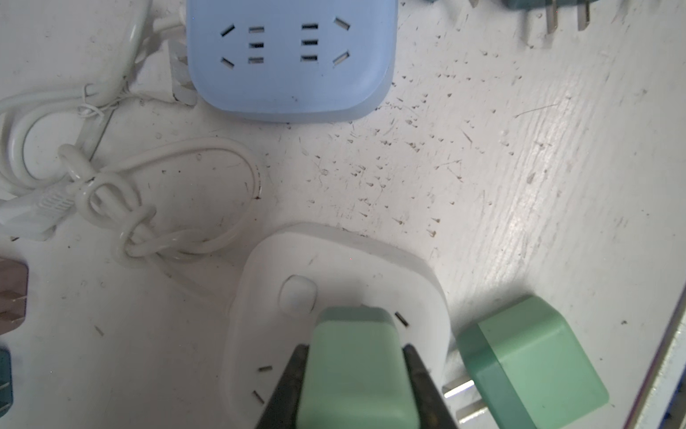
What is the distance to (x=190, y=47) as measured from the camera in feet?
0.451

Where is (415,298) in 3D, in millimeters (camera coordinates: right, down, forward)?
(31, 33, 129)

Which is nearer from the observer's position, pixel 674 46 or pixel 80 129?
pixel 674 46

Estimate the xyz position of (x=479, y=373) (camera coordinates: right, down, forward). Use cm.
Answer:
(5.8, 6.3, 13.1)

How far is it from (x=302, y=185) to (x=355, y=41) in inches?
2.90

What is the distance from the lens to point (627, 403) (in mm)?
144

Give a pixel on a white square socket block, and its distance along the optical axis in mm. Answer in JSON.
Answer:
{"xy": [344, 251], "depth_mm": 132}

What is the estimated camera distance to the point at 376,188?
156 millimetres

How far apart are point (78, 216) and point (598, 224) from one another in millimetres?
294

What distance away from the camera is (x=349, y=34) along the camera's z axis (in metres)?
0.121

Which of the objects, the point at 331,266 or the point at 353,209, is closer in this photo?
the point at 331,266

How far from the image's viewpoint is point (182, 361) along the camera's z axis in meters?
0.192

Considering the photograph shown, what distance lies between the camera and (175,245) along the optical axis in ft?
0.603

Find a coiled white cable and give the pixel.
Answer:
[115, 187]

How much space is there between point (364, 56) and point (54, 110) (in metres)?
0.205

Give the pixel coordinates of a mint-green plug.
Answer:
[356, 389]

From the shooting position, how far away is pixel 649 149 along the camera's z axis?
12.9cm

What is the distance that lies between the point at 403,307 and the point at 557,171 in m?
0.095

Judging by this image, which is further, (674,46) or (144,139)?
(144,139)

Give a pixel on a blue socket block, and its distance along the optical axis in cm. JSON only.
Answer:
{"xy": [289, 21], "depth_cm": 12.6}

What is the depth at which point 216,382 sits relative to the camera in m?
0.189
